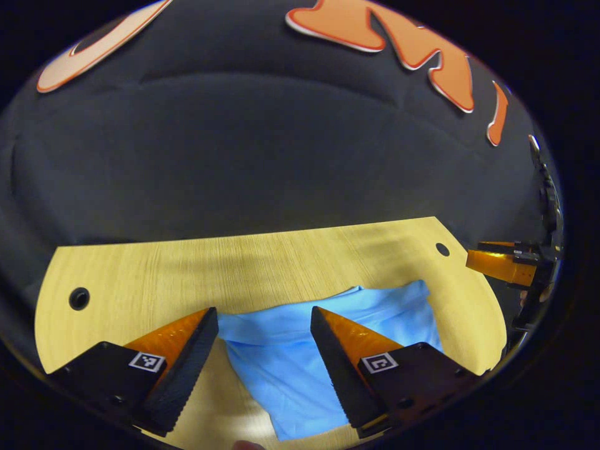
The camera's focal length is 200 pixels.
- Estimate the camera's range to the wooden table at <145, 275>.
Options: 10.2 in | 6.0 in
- 10.2 in
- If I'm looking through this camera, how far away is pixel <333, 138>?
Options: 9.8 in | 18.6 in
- 9.8 in
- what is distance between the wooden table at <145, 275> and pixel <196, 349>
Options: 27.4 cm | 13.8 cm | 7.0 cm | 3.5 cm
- 27.4 cm
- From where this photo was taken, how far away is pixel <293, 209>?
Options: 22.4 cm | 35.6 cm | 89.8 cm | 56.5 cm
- 35.6 cm
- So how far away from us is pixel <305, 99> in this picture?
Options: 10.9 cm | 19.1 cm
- 19.1 cm
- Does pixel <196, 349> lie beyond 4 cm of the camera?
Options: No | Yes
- Yes
